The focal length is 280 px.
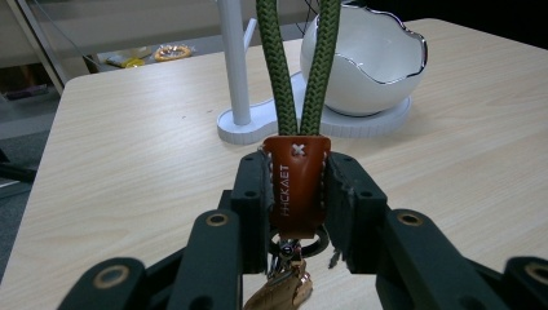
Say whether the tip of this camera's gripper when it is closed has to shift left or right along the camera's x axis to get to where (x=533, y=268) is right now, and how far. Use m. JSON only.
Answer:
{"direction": "right", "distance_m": 0.044}

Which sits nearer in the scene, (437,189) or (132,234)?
(132,234)

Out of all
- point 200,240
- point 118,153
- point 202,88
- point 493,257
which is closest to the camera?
point 200,240

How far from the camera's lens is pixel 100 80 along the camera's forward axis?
0.439m

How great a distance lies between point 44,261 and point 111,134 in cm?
16.0

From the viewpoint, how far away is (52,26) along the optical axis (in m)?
1.192

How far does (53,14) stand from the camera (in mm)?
1171

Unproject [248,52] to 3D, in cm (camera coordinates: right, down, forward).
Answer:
(-4.8, -19.5, 53.1)

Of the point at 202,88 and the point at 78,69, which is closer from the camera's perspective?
the point at 202,88

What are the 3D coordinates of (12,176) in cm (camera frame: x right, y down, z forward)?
(-96.9, 7.8, 103.0)

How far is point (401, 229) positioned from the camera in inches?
2.59

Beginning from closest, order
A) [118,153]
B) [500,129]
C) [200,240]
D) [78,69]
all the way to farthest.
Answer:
[200,240] < [118,153] < [500,129] < [78,69]

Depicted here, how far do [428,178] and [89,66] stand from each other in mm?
2002

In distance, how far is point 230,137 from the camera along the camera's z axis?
1.012ft

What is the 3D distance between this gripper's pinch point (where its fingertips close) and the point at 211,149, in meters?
0.207

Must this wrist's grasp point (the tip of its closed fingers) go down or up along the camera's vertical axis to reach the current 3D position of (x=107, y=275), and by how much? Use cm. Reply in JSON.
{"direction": "down", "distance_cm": 1.7}

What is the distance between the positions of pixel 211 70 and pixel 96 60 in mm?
1784

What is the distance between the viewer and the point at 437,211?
24.1 centimetres

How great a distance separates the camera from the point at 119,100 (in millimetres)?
390

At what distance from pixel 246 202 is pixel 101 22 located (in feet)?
5.062

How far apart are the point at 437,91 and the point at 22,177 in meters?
1.364

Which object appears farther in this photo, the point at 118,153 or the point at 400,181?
the point at 118,153

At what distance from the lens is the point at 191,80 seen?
43.5 cm

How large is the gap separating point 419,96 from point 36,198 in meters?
0.465

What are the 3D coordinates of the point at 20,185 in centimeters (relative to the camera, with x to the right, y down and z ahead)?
(-96.6, 11.5, 105.9)

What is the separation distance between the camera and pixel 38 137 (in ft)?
4.351

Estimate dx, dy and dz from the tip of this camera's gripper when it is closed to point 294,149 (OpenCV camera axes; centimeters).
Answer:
(-0.3, -0.9, -1.9)
